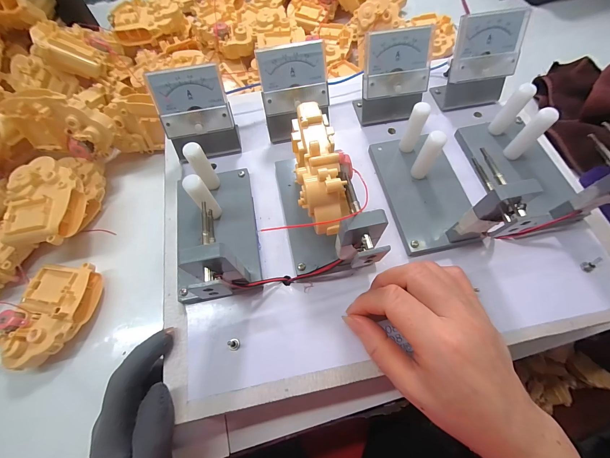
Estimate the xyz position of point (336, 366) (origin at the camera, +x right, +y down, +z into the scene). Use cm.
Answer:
(2.4, 10.5, 20.6)

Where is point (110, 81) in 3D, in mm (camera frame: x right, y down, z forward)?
(-252, -191, 352)

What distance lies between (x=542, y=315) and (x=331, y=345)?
0.169 m

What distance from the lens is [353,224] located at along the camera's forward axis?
16.2 cm

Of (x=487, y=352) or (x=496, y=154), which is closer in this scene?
(x=487, y=352)

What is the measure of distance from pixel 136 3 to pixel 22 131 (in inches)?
13.25

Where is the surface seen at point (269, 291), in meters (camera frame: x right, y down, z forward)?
(-0.030, 0.053, 0.231)

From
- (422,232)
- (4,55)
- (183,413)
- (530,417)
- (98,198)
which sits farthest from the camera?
(4,55)

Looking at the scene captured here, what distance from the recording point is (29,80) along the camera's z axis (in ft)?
1.136

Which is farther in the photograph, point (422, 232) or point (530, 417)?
point (422, 232)

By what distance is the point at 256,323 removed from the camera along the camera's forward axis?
0.725ft

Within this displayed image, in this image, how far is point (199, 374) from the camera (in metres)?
0.207

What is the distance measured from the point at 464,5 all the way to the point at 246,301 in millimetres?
635

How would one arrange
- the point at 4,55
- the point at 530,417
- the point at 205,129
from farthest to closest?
the point at 4,55 > the point at 205,129 > the point at 530,417

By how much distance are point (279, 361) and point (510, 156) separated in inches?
11.17

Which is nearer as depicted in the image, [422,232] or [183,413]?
[183,413]

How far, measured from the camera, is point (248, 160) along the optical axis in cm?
28.8

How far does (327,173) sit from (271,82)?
0.448ft

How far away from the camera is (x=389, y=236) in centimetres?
25.0

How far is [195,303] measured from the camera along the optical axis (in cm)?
22.8

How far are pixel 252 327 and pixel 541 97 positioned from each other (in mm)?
487

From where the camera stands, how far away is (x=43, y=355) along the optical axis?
0.854ft

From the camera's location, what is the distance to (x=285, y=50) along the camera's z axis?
24.5 centimetres
